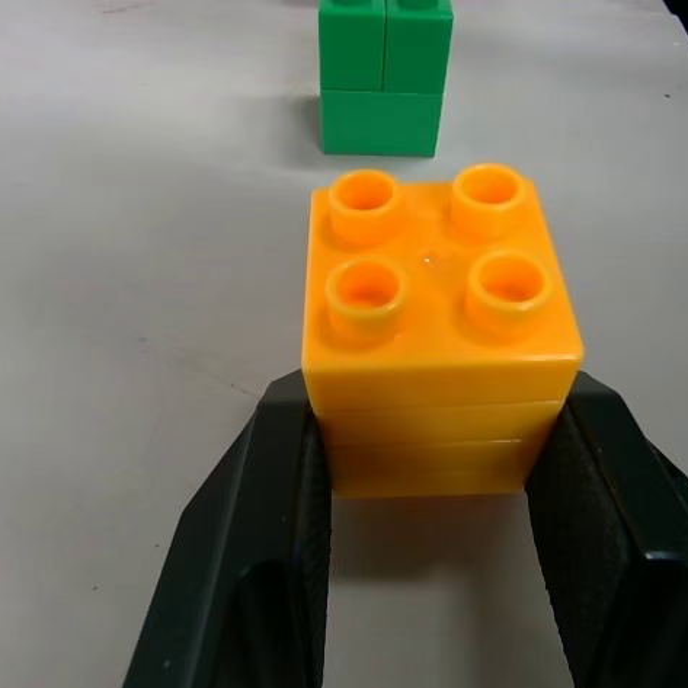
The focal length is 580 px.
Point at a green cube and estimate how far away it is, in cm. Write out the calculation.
Location: (418, 44)
Edges: (386, 44), (449, 48)
Span in the image = √((449 - 386)² + (48 - 44)²) = 63 px
Actual span ≈ 1.5 cm
Distance = focal length × actual span / span in the image = 580 × 1.5 / 63 = 13.8 cm
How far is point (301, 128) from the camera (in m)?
0.169
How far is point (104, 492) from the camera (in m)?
0.101
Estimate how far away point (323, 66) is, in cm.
13.7
